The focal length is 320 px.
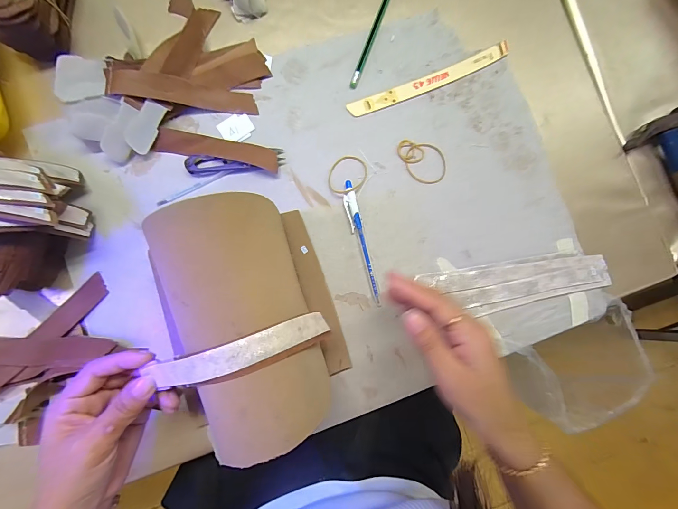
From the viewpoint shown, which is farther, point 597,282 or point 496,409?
point 597,282

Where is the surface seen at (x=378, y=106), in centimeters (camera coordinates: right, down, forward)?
(4.5, -16.7, 36.6)

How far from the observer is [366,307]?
35.0 cm

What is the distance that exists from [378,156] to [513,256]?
18.8 centimetres

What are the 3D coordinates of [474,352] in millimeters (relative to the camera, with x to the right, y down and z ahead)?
(103, 75, 246)

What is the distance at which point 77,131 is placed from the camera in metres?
0.33

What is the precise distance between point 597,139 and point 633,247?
135 mm

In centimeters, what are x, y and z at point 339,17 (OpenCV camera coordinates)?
(0.1, -27.2, 37.2)

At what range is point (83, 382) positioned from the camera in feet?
0.78

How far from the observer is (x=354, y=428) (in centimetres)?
36.0

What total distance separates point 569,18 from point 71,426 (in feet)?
2.17

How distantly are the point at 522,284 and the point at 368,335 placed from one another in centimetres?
17.9

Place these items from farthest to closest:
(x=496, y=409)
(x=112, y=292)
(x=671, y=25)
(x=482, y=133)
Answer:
1. (x=671, y=25)
2. (x=482, y=133)
3. (x=112, y=292)
4. (x=496, y=409)

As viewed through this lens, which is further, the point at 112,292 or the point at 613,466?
the point at 613,466

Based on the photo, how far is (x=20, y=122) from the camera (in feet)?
1.13

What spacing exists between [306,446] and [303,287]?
180 mm

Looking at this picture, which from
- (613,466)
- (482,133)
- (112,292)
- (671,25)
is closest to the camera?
(112,292)

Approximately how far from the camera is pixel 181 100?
1.109 feet

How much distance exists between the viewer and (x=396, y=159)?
1.196ft

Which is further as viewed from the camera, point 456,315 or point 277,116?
point 277,116

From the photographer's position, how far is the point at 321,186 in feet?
1.17

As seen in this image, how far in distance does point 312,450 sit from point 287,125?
14.04 inches

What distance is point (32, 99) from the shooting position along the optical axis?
352 mm
